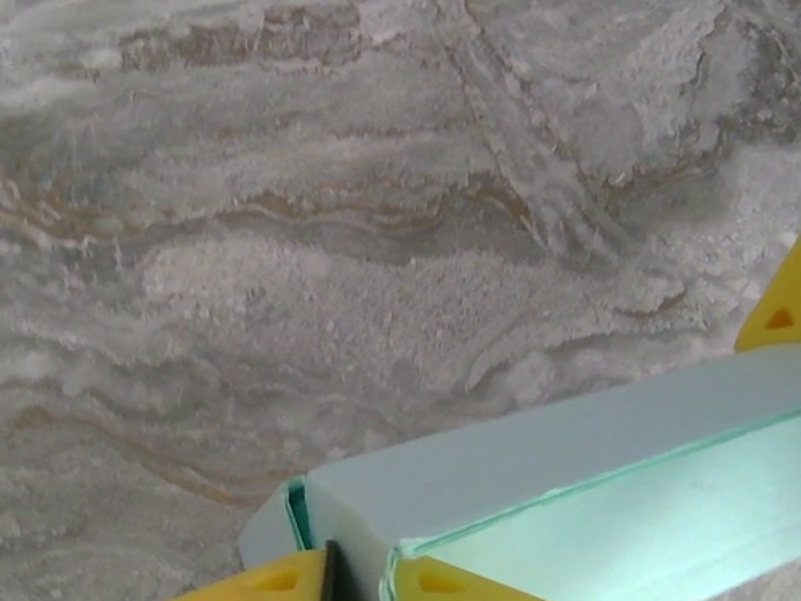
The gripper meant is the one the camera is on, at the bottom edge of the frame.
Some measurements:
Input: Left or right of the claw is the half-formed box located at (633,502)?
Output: Looks like right.
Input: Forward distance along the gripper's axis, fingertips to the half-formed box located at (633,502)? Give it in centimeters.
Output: Approximately 1.2 centimeters.
